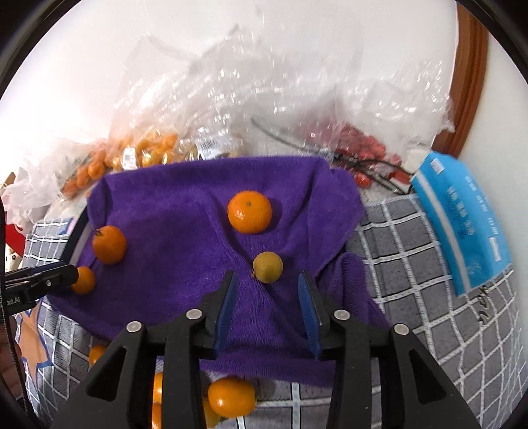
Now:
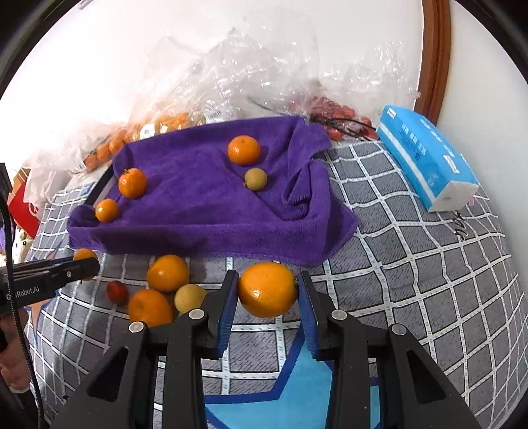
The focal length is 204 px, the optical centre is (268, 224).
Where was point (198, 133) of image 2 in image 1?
[189, 171]
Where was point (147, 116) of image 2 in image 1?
[127, 138]
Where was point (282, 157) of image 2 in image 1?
[301, 221]
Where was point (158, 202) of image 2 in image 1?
[142, 277]
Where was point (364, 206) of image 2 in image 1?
[396, 298]
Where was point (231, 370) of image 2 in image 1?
out of view
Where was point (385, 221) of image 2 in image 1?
[417, 322]
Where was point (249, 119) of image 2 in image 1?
[256, 158]
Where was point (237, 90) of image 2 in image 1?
[239, 115]
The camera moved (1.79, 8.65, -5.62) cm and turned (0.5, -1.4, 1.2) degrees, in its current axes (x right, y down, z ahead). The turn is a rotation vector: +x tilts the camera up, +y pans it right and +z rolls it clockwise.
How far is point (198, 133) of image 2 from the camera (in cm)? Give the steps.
In image 1: (189, 171)
Lens distortion: too large to triangulate
Estimated depth ~ 29.0 cm
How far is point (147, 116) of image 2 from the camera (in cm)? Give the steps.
In image 1: (127, 138)
Lens distortion: too large to triangulate
Estimated depth ~ 32.9 cm
